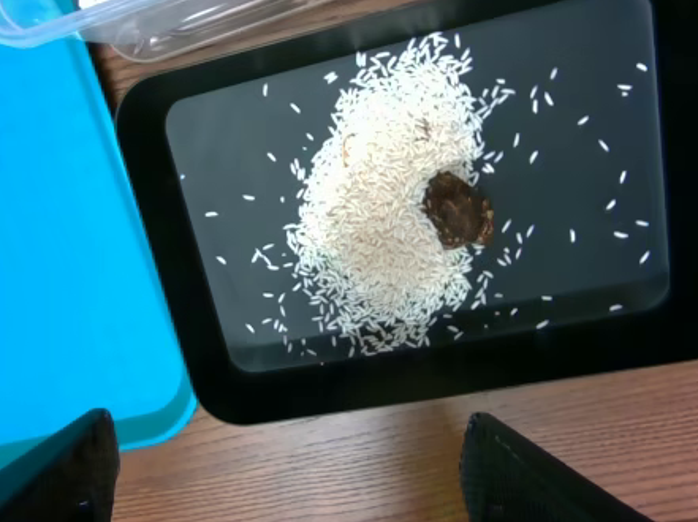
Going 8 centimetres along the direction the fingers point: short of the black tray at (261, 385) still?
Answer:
yes
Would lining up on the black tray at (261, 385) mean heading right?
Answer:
no
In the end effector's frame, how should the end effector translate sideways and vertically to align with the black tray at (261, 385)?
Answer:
left by 1.6 centimetres; down by 13.1 centimetres
